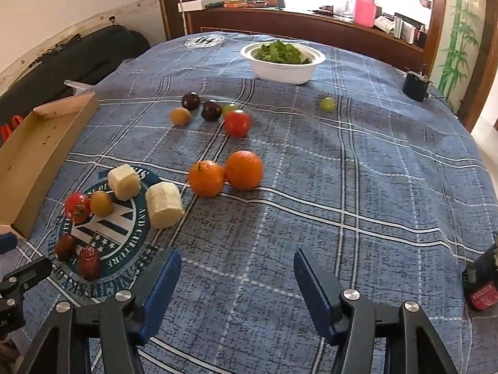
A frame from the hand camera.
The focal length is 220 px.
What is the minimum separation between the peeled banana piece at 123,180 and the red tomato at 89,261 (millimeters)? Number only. 57
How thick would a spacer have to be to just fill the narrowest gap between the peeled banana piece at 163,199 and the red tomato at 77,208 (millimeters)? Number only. 73
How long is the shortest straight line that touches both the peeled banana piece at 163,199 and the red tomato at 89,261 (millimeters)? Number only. 58
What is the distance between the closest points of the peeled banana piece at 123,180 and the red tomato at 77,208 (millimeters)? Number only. 26
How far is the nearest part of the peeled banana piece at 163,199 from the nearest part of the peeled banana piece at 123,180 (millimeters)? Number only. 34
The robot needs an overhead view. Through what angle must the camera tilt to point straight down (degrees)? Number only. 39
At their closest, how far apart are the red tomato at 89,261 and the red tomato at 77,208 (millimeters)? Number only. 39
